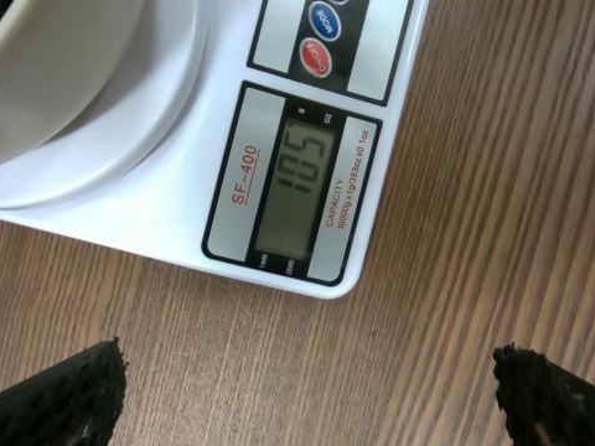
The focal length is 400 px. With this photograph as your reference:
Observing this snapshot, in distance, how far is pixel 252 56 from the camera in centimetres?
15.1

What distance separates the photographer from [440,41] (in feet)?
0.547

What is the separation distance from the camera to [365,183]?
155 millimetres

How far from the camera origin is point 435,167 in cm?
16.9

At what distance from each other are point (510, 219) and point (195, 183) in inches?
5.17

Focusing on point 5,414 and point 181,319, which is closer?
point 5,414

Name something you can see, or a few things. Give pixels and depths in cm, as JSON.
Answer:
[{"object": "bare table", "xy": [518, 187], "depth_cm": 16.7}, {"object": "display", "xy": [301, 167], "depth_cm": 15.4}]

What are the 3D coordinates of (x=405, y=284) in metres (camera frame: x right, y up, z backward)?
(0.047, -0.027, -0.172)

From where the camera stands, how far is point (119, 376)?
9.7 cm

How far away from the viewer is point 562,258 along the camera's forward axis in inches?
6.58

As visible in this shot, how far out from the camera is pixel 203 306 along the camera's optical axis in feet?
0.581

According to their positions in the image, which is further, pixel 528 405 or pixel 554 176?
pixel 554 176

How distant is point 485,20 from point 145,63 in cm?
13.8

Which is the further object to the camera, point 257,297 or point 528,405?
point 257,297

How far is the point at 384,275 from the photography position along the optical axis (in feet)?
0.565

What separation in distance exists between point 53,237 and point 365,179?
136 millimetres

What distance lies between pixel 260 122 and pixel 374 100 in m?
0.045

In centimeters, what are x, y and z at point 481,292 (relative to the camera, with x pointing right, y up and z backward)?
(8.0, -3.0, -17.0)
